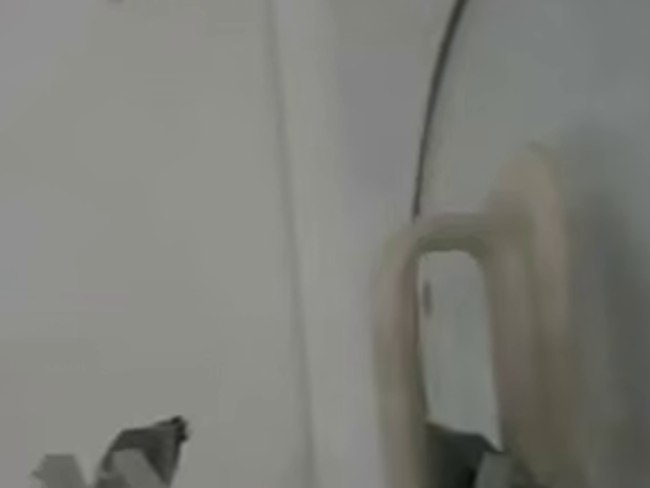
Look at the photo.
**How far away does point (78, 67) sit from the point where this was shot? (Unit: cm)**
~57 cm

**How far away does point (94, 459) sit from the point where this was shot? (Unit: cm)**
~56 cm

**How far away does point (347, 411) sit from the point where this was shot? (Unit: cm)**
~47 cm

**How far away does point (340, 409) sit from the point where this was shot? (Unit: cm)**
~48 cm

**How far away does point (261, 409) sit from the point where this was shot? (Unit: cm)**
~58 cm

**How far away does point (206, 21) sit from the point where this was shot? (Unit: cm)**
~59 cm

